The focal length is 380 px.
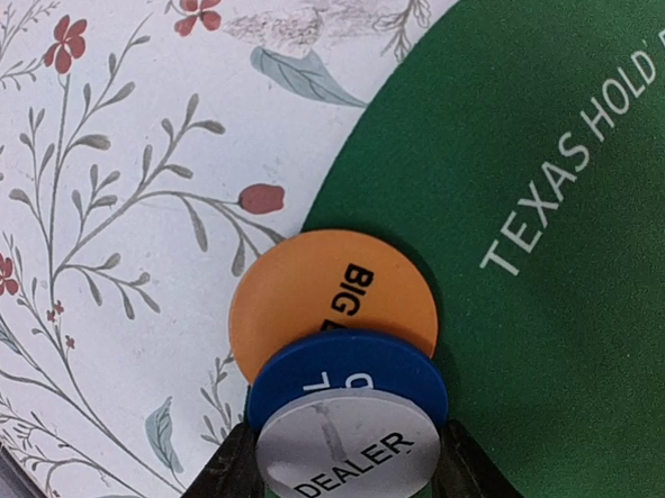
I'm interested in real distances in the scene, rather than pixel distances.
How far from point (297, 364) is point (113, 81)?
0.291ft

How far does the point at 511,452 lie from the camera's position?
0.307 feet

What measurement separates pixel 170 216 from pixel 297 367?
0.159 ft

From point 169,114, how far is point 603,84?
0.12m

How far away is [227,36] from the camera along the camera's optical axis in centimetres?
8.5

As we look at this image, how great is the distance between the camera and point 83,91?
0.287ft

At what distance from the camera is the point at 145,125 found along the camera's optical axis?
88 millimetres

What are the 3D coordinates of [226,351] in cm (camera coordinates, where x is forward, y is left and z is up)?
(9.4, 2.7, -2.6)

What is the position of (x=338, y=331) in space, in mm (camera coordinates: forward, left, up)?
(83, -1, -18)

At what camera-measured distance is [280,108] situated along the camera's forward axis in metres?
0.09

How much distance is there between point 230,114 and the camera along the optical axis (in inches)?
3.43

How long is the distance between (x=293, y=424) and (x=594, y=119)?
10.7 cm

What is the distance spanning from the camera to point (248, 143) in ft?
0.29

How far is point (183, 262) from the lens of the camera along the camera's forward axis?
0.09 m

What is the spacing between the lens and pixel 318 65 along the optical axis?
0.09 m

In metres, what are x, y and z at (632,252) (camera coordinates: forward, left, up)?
(0.085, -0.085, -0.001)

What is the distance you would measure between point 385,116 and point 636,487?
162mm

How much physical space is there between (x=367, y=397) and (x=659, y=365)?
100 mm
